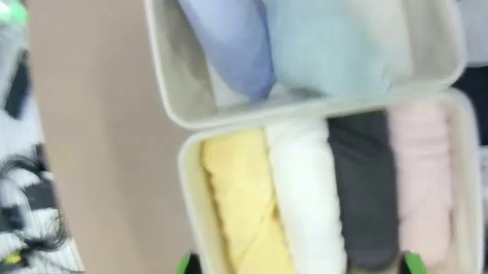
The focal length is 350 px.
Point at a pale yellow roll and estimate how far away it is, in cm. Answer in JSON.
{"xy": [235, 160], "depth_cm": 36.9}
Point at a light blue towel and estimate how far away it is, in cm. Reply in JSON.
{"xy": [225, 11], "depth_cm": 32.2}
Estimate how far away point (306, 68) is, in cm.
33.0
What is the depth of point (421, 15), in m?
0.361
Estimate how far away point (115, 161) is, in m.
0.476
